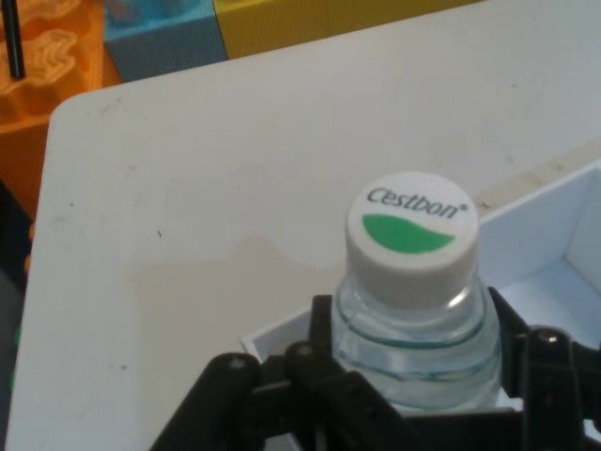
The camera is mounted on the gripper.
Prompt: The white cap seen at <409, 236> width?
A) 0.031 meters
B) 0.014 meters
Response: A

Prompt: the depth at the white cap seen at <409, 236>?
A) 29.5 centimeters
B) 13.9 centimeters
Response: B

